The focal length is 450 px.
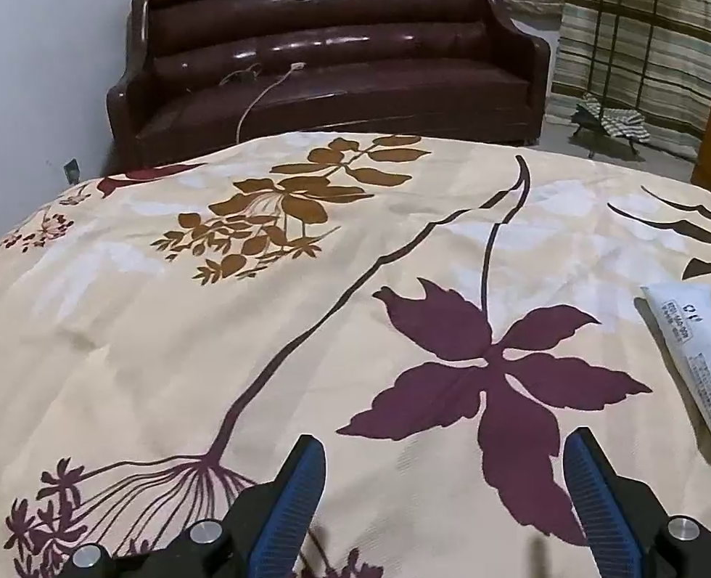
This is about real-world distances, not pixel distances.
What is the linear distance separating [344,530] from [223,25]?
7.438ft

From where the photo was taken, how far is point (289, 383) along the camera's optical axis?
0.597 feet

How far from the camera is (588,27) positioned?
6.047ft

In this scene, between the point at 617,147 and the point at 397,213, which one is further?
the point at 617,147

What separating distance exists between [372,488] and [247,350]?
0.290ft

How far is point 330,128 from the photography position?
1.679 m

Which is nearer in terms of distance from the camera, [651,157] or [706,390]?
[706,390]

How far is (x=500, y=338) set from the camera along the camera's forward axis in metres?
0.192

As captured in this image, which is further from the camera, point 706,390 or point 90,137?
point 90,137

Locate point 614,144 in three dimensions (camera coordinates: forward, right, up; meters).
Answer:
(1.980, 1.324, 0.808)

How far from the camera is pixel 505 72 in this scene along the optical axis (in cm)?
183.5

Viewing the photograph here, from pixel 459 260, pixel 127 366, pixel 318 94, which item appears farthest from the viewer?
pixel 318 94

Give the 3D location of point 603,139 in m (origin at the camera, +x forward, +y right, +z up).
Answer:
(2.020, 1.275, 0.836)

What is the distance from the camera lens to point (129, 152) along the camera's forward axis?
154.0 cm

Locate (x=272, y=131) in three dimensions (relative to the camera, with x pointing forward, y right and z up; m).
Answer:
(1.632, -0.337, 0.603)

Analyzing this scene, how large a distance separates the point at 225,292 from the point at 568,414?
0.178 meters

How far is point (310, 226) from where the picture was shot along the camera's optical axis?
10.86 inches

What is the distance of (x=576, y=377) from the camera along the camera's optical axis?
169 mm

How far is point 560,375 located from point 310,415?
0.346 ft

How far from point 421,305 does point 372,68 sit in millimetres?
1934

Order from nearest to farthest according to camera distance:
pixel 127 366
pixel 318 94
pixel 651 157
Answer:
1. pixel 127 366
2. pixel 318 94
3. pixel 651 157

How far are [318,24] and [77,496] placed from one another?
226.9cm

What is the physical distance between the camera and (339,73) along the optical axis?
181.6 centimetres
